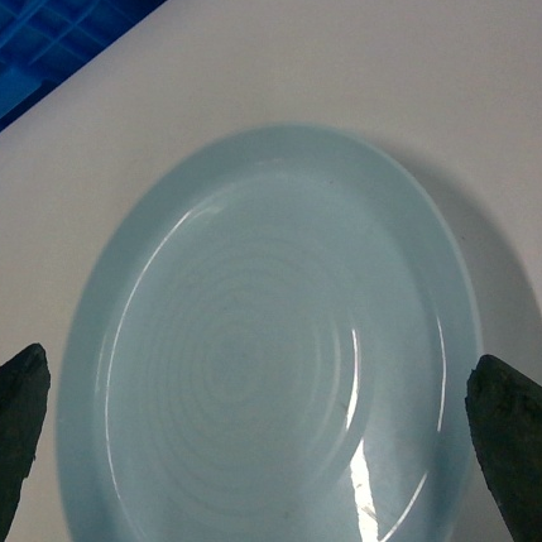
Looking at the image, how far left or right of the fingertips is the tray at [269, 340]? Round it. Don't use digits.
one centimetre right
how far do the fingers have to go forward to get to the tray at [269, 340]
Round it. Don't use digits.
seven centimetres
